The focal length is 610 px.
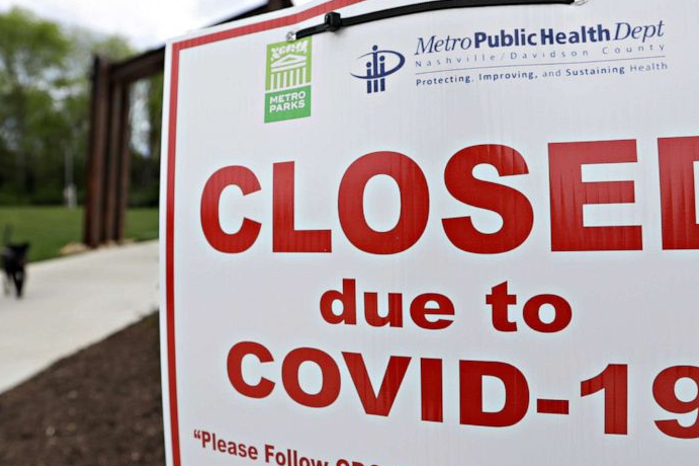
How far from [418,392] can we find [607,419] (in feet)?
0.92

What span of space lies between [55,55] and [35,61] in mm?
1602

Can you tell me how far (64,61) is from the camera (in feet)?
165

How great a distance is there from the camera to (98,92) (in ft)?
30.7

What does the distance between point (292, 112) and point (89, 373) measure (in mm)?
3163

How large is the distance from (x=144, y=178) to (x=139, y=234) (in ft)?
111

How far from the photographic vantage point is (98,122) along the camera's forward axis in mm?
9488

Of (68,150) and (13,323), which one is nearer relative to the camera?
(13,323)

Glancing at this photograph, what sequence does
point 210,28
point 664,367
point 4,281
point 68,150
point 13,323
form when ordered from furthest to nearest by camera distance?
point 68,150
point 4,281
point 13,323
point 210,28
point 664,367

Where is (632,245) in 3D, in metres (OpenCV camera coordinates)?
(0.41, 0.02, 0.90)

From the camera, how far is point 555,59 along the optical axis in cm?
96

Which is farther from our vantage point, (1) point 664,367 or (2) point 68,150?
(2) point 68,150

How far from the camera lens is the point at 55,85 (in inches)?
1963

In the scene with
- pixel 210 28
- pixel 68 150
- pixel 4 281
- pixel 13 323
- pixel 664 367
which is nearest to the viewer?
pixel 664 367

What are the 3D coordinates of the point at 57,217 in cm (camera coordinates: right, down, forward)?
(-1004, -53, 2043)

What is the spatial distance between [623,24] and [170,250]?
2.78 ft

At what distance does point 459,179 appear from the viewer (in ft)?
3.17

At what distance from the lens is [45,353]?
13.9 feet

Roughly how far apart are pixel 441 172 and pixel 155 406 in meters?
2.62

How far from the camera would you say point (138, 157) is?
1822 inches

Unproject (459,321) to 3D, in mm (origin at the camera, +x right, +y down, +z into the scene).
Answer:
(171, 139, 949)

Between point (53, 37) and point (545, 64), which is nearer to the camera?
point (545, 64)

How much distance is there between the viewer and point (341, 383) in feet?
3.31
